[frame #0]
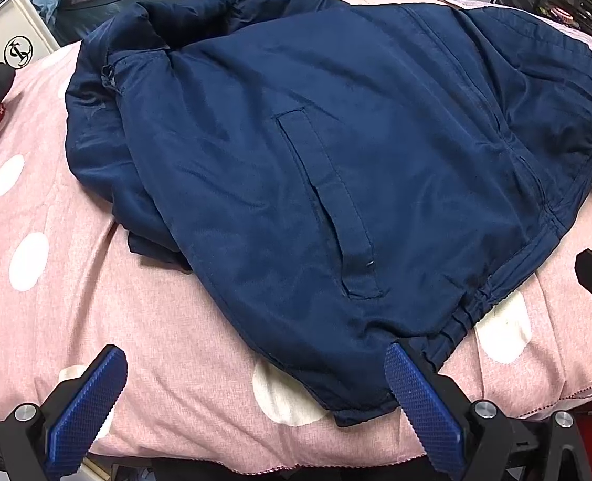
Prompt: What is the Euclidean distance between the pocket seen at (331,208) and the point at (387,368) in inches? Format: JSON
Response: {"value_in": 3.8}

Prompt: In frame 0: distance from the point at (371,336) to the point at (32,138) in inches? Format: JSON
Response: {"value_in": 17.9}

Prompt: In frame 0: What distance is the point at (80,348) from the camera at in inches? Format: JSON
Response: {"value_in": 7.7}

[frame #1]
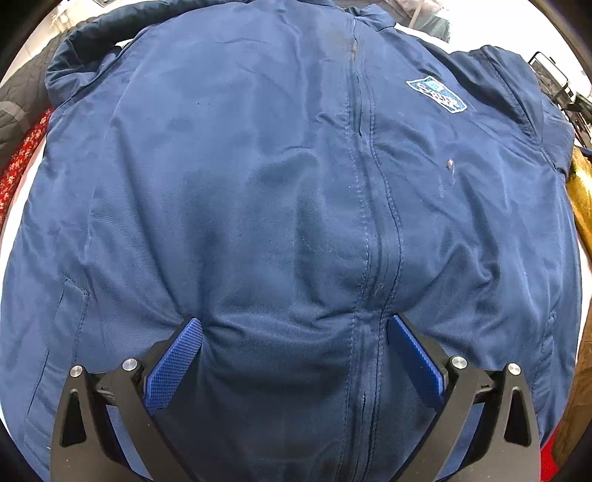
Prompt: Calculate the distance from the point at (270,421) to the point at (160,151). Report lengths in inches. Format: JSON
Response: {"value_in": 6.2}

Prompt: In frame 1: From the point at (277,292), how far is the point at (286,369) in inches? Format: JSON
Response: {"value_in": 1.5}

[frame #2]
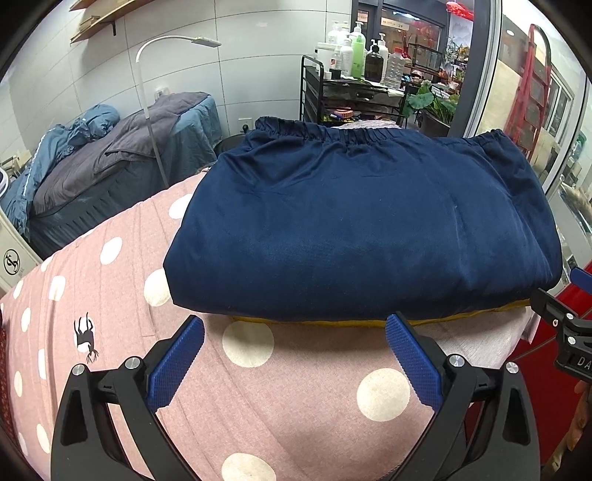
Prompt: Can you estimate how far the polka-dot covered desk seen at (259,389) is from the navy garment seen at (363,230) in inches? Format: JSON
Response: {"value_in": 8.5}

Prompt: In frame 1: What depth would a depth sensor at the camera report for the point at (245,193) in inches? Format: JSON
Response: {"value_in": 4.2}

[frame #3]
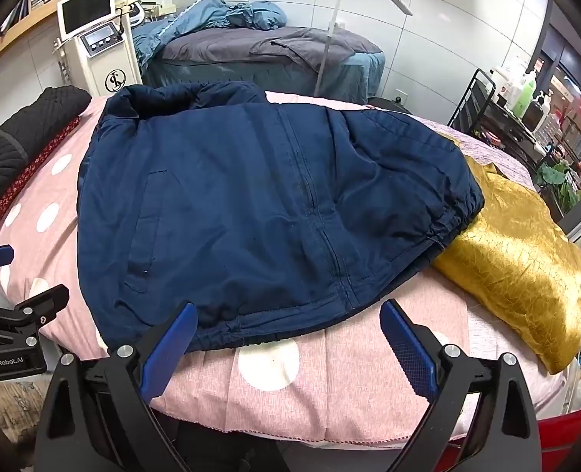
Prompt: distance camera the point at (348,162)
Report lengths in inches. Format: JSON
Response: {"value_in": 9.2}

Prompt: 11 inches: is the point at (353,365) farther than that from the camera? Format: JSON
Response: {"value": false}

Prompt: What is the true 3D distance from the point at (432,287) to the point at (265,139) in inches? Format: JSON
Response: {"value_in": 10.4}

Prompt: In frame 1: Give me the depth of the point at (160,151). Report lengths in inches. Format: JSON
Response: {"value_in": 4.2}

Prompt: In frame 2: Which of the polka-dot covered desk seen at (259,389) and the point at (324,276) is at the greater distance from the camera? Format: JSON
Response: {"value": "polka-dot covered desk seen at (259,389)"}

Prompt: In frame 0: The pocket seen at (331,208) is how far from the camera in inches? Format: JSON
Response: {"value_in": 7.0}

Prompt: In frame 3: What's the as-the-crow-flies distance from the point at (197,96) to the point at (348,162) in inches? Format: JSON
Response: {"value_in": 10.9}

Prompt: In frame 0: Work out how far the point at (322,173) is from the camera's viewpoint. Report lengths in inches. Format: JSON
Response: {"value_in": 7.4}

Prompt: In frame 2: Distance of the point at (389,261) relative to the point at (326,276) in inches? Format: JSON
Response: {"value_in": 2.1}

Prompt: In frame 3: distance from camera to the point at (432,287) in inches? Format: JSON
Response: {"value_in": 9.9}

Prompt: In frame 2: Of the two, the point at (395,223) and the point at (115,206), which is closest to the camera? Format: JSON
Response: {"value": "point at (395,223)"}

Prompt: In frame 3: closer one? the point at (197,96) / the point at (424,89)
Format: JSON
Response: {"value": "point at (197,96)"}

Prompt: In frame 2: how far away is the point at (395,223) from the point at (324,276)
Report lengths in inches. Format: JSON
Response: {"value_in": 3.3}

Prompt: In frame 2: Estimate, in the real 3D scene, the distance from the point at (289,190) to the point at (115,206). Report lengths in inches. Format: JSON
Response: {"value_in": 36.3}

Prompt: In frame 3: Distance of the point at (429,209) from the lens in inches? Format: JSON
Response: {"value_in": 8.0}

